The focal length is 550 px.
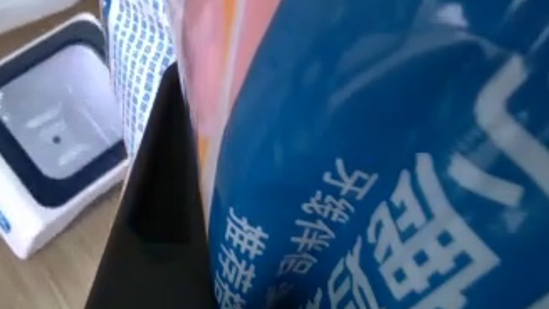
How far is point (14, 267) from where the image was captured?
30.1cm

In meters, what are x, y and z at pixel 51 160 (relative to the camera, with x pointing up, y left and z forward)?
(-0.004, 0.120, 0.283)

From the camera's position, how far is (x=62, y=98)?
0.291 m

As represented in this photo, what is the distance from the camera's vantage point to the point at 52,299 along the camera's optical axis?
0.305 metres

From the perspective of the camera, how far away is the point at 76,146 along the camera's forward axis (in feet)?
0.957

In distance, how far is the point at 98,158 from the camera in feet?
0.986

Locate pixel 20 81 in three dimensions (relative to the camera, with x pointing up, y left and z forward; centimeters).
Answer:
(4.0, 14.0, 28.5)

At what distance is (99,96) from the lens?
304mm

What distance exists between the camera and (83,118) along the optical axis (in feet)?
0.961

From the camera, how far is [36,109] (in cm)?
28.1

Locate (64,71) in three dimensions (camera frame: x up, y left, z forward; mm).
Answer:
(47, 120, 299)

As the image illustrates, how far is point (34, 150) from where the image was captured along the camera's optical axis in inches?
10.96
